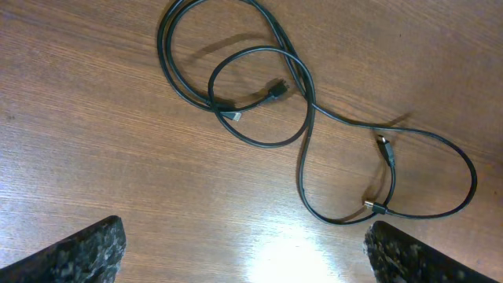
Prompt: tcp to the small plug at (x=383, y=142) along the approach axis, how far
Measure in centimetres. Just the number.
Response: 26.8

Prompt: What's the horizontal offset of the small plug at (x=383, y=142) from the tool tip in this view in centimetres? Just the number. Count right as positive.
Response: 19.4

